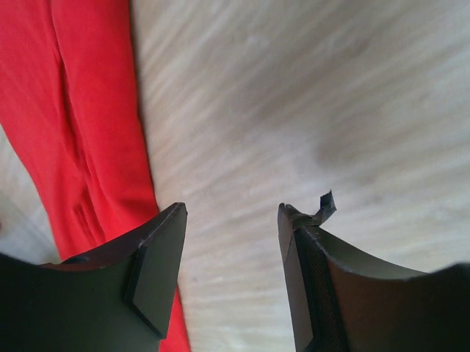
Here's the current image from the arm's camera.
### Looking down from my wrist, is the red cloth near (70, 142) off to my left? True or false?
true

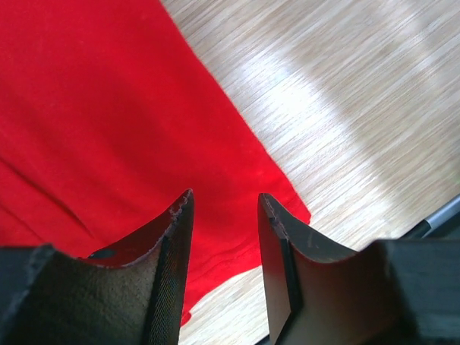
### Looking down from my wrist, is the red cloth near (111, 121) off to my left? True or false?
true

